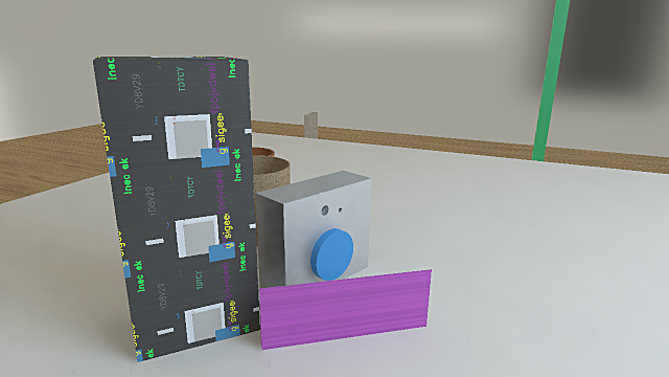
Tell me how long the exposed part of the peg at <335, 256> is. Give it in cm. 0.8 centimetres
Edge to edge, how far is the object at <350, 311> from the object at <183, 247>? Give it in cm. 1.4 centimetres
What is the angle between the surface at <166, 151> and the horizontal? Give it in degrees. 90 deg
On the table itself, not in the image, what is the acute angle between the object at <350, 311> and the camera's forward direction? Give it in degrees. 76 deg
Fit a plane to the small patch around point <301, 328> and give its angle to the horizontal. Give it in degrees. 90 deg
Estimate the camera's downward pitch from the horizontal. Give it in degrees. 18 deg
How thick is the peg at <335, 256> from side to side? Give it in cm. 4.9 centimetres
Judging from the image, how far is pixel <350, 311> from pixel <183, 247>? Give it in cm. 13.6 centimetres
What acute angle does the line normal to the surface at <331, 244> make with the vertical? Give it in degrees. 90 deg
